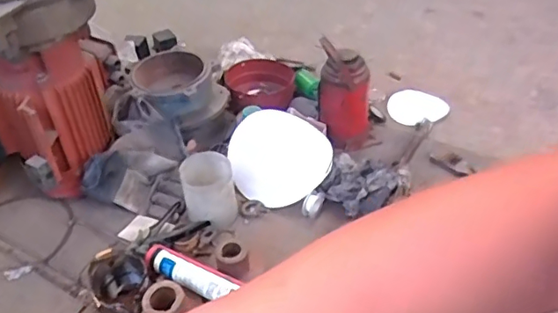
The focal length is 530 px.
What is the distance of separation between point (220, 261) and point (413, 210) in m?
0.764

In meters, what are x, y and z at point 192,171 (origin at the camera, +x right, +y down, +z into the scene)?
(-0.193, 0.034, 1.191)

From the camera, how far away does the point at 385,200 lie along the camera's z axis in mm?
1198

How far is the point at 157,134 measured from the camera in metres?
1.316

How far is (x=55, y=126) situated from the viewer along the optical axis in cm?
117.7

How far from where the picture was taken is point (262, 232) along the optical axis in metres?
1.228

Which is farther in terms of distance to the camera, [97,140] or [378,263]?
[97,140]

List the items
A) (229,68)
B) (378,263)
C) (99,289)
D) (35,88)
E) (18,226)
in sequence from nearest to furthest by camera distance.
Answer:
(378,263) < (99,289) < (35,88) < (18,226) < (229,68)

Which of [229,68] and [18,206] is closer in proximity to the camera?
[18,206]

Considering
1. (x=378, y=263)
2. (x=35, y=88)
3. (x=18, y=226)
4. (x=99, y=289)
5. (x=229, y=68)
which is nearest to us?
(x=378, y=263)

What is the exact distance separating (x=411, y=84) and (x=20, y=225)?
1.276 metres

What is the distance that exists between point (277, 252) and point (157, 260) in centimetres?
27.7

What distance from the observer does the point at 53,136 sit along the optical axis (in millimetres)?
1179

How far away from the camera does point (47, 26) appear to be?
105.0 cm

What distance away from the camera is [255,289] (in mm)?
312

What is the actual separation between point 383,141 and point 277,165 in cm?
31.2

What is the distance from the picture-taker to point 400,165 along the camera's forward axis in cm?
129.8

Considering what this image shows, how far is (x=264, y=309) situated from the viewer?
30.4 centimetres

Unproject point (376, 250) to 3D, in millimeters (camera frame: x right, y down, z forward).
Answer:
(55, 53, 303)

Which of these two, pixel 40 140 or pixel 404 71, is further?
pixel 404 71

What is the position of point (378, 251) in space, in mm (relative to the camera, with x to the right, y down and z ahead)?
(56, 54, 302)

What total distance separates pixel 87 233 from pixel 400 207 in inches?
40.96

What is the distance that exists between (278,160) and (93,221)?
0.464m
